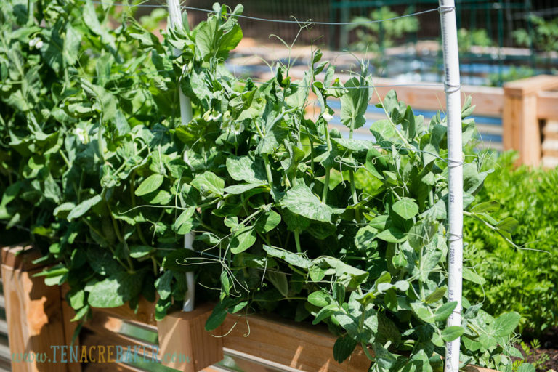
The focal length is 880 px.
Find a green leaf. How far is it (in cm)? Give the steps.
Pixel: (115, 290)
Edges: (87, 300), (142, 280)
Size in pixels = √((142 − 87)² + (300 − 280)²) = 59 px
Actual size ≈ 11.0 cm
Depth = focal length × actual size ÷ size in pixels = 880 × 11.0 ÷ 59 = 164.1 cm
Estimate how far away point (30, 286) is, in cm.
192.1
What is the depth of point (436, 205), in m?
1.32
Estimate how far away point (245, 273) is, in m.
1.46
